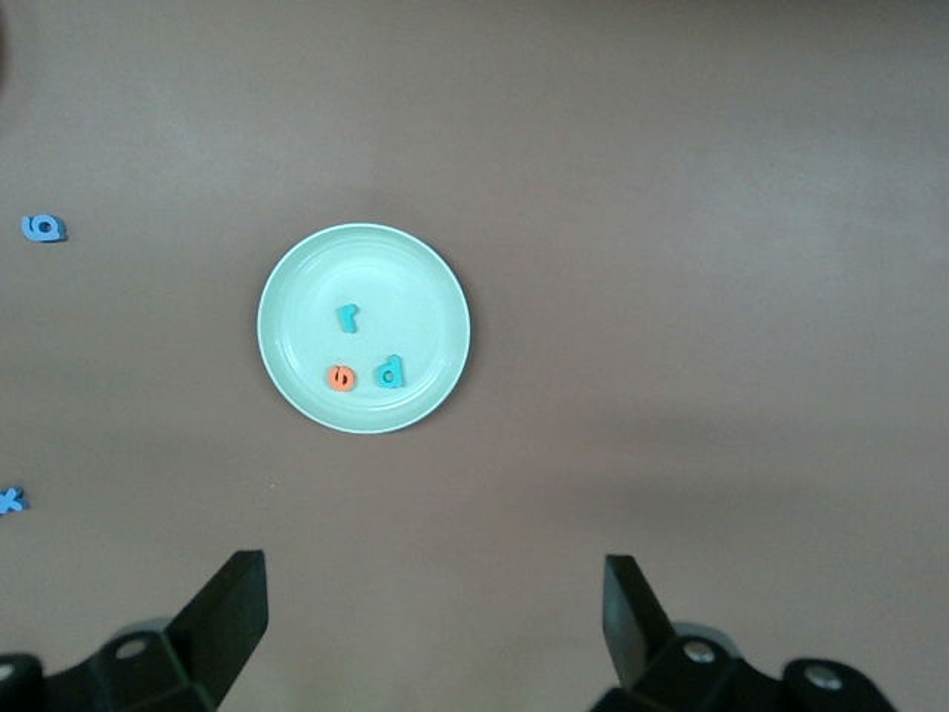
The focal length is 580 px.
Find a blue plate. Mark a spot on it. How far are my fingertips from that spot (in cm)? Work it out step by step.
Where the fingertips would meet: pixel (440, 567), depth ≈ 16.4 cm
Blue plate: pixel (364, 325), depth ≈ 55.7 cm
Forward = object depth − fingertip depth = 55.7 − 16.4 = 39.3 cm
Right of the fingertips ≈ -10.0 cm
Down from the fingertips ≈ -9.2 cm
Distance = √(forward² + right² + down²) = √(39.3² + (-10.0)² + (-9.2)²) = 41.6 cm
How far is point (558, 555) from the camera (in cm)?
60.5
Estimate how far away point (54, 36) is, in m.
0.513
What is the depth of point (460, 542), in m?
0.600
